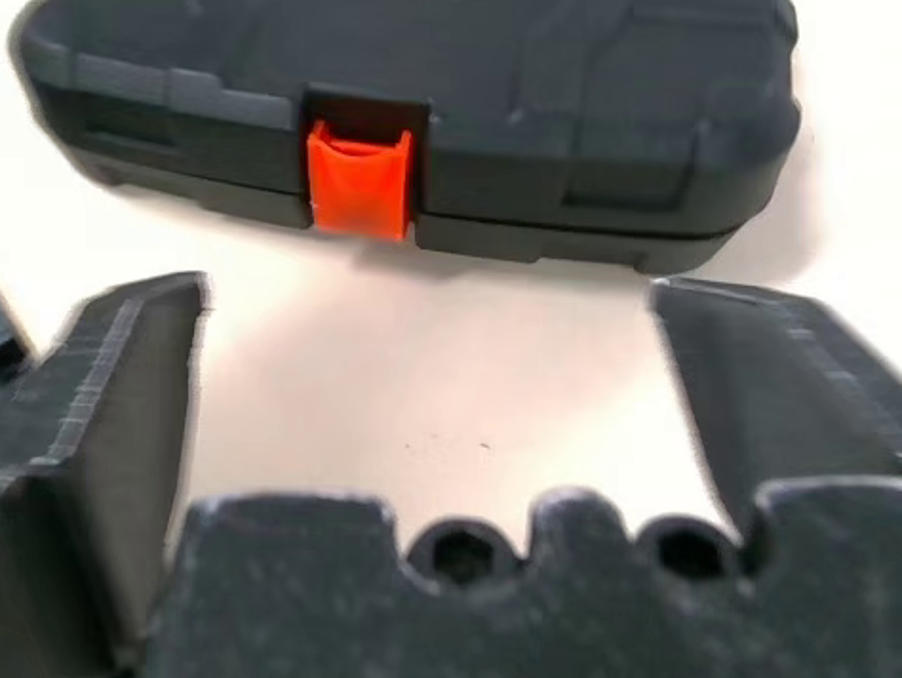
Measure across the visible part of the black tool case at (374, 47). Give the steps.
True size: about 22.5 cm
Edges: (23, 13), (790, 88)
Apparent size = sqrt((790 - 23)^2 + (88 - 13)^2) = 771 px
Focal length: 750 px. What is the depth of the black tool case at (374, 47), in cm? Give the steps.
Distance from the camera = focal length * true size / apparent size = 750 * 22.5 / 771 = 21.9 cm
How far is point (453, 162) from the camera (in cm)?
19.6
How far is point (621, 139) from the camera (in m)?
0.194
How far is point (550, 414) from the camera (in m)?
0.214
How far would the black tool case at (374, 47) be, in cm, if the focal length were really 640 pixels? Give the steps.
Distance from the camera = focal length * true size / apparent size = 640 * 22.5 / 771 = 18.7 cm
